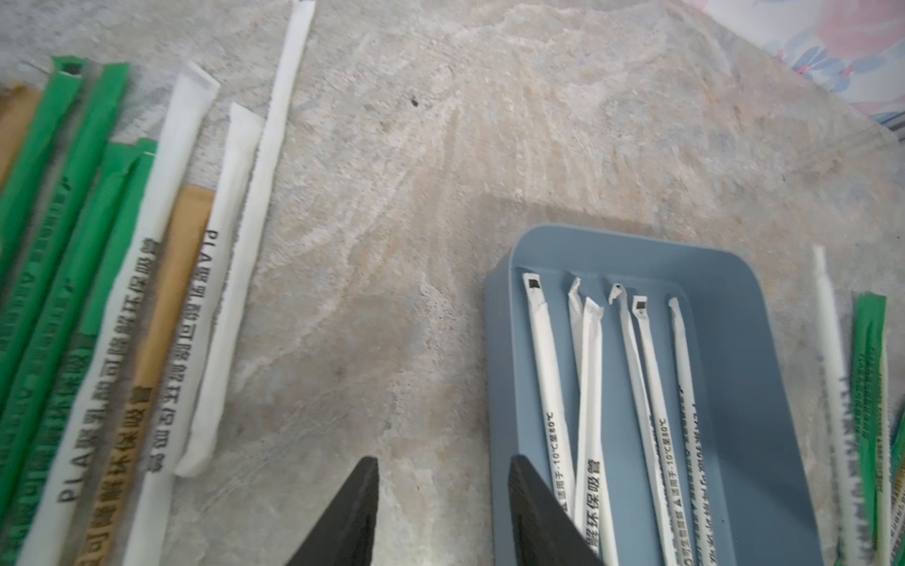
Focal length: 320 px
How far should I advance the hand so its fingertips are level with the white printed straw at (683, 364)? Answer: 100mm
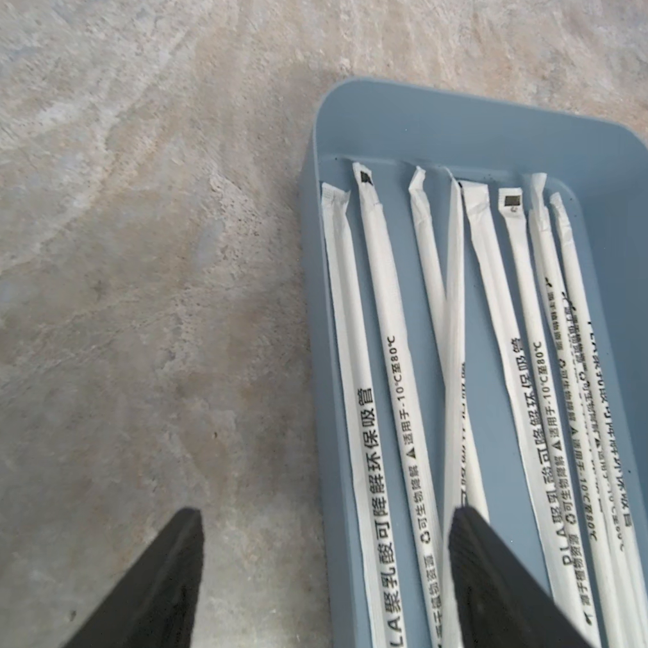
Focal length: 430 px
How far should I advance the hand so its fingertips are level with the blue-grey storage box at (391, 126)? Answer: 127mm
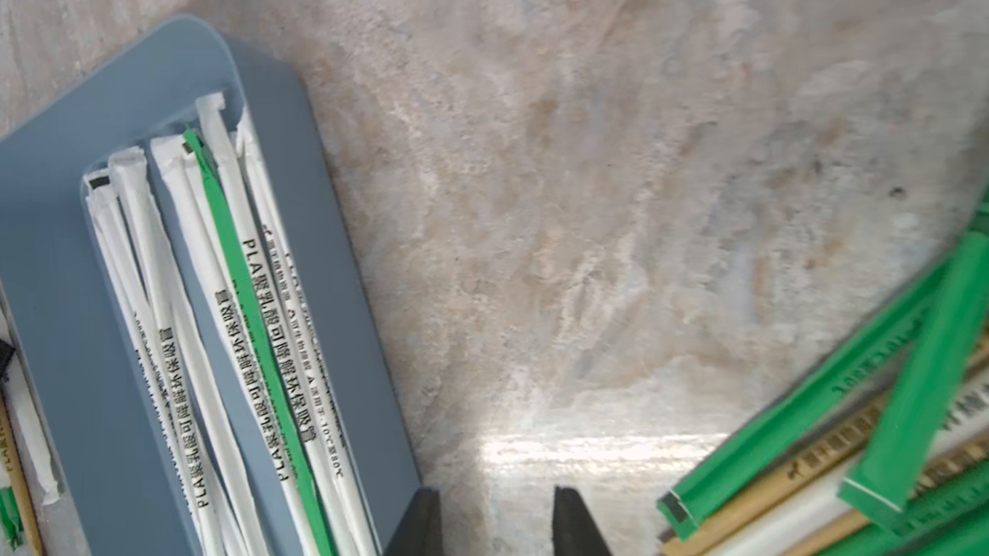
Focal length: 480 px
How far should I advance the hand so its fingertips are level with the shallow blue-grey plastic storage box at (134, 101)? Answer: 155mm
